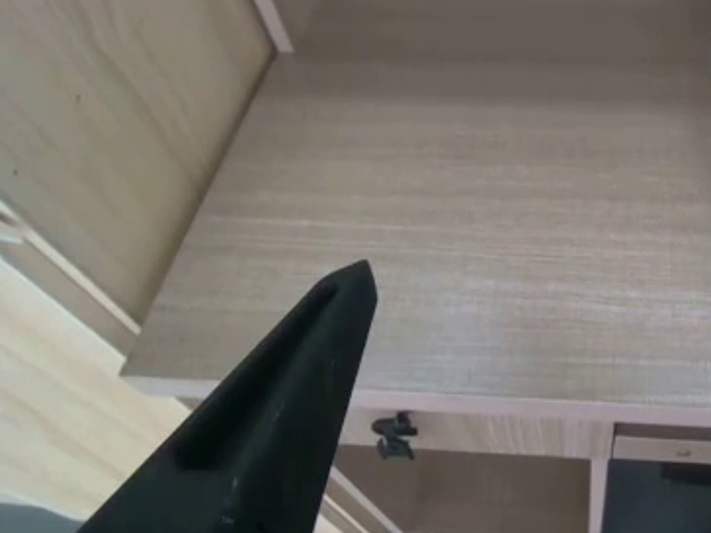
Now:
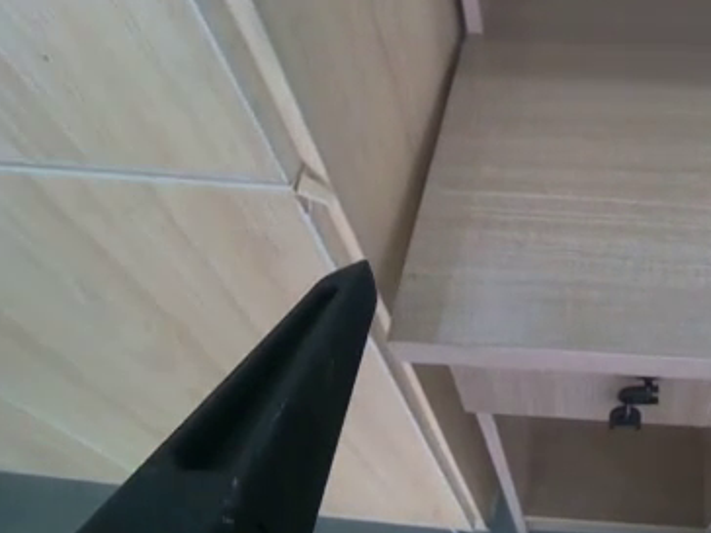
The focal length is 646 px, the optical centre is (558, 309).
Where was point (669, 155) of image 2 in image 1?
[452, 178]
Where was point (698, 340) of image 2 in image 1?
[431, 374]
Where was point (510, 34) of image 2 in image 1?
[323, 52]
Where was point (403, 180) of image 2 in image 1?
[172, 207]
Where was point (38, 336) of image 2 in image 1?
out of view
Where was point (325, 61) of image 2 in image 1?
out of view
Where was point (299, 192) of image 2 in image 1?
out of view
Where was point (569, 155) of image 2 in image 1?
[350, 179]
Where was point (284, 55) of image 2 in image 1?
out of view
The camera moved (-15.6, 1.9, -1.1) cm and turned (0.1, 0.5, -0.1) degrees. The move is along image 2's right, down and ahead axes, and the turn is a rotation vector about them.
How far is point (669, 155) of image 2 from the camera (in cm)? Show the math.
Match in image 1: (452, 178)
Lens distortion: small
Without the rotation = (452, 178) rotated by (-0.1, -0.5, 0.1) degrees = (446, 179)
Parallax in x = 446 - 669 = -223 px
Pixels from centre = 446 - 558 = -112 px
Depth = (focal length * move right - pixels from centre * move ahead) / parallax = (646 * (-15.6) - (-112) * (-1.1)) / (-223) = (-10077.6 - 123.2) / (-223) = -10200.8 / (-223) = 45.7 cm
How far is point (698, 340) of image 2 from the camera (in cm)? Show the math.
Match in image 1: (431, 374)
Lens distortion: small
Without the rotation = (431, 374) rotated by (-0.1, -0.5, 0.1) degrees = (425, 375)
Parallax in x = 425 - 698 = -273 px
Pixels from centre = 425 - 558 = -133 px
Depth = (focal length * move right - pixels from centre * move ahead) / parallax = (646 * (-15.6) - (-133) * (-1.1)) / (-273) = (-10077.6 - 146.3) / (-273) = -10223.9 / (-273) = 37.5 cm
